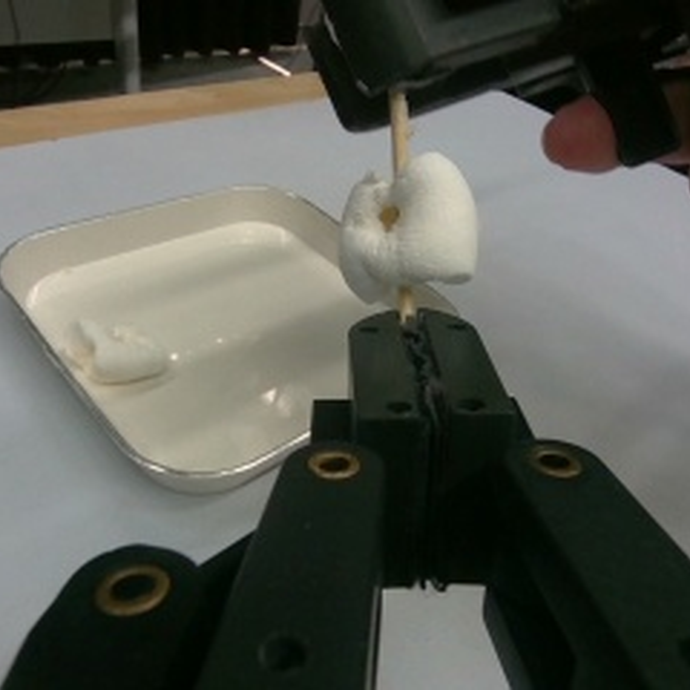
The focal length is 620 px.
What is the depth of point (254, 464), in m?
0.19
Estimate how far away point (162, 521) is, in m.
0.19
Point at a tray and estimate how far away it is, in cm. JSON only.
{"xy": [205, 268], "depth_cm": 28.8}
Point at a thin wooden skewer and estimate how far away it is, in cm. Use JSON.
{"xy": [395, 96], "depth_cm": 12.1}
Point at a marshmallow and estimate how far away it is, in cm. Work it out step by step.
Location: (113, 352)
Edge pixels: (67, 347), (164, 362)
Span in the image = √((164 - 67)² + (362 - 347)²) = 98 px
Physical span ≈ 3.4 cm
Distance = focal length · physical span / span in the image = 620 · 3.4 / 98 = 21.5 cm
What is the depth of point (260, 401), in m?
0.23
